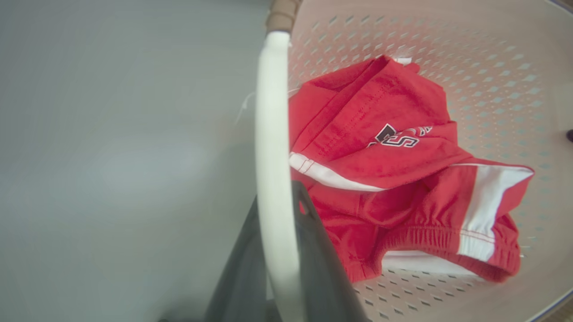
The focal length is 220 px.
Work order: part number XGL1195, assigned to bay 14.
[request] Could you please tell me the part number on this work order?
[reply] The part number is XGL1195.
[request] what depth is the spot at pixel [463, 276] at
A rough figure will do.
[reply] Around 19 cm
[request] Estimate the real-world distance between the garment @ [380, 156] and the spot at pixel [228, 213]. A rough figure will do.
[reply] Around 16 cm
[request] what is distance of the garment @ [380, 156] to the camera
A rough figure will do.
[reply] Around 19 cm
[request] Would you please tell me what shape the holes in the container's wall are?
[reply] The holes look like small, rounded ovals.
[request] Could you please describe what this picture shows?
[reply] A red garment with white stripes lies crumpled in a pale, perforated basket, seen past the rim and a dark gripper, with a plain grey surface to the left.
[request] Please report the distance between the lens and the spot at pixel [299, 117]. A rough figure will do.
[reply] Around 22 cm
